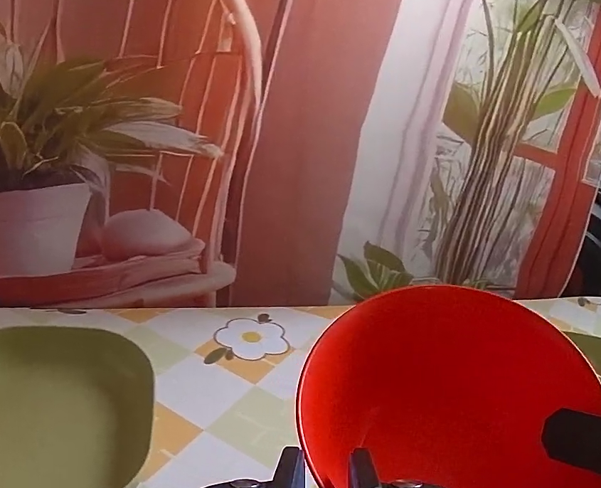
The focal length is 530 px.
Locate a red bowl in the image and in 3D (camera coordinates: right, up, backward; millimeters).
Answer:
(446,393), at (60, -61, -207)

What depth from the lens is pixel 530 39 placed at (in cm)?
54.1

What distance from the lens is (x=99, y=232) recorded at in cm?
48.6

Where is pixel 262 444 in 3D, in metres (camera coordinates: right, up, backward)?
(-0.025, -0.127, -0.323)

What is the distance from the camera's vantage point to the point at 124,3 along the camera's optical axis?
375 mm

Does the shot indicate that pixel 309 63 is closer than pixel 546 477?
No

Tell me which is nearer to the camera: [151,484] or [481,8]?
[151,484]

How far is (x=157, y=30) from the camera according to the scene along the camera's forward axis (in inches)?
15.83

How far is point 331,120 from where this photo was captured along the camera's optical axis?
51.8 centimetres

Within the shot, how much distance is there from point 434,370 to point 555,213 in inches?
22.54

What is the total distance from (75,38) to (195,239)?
241mm

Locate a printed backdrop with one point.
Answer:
(119, 30)

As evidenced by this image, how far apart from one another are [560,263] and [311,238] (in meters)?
0.403

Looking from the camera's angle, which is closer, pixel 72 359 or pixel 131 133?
pixel 72 359

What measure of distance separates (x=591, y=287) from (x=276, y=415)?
695 millimetres

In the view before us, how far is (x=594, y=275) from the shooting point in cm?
80.4

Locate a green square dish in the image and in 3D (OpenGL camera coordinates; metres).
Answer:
(37, 422), at (-0.170, -0.108, -0.296)

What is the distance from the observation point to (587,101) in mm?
618

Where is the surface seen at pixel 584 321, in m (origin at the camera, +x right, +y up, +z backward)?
(0.315, -0.076, -0.528)

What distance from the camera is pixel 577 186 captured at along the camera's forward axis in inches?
26.70
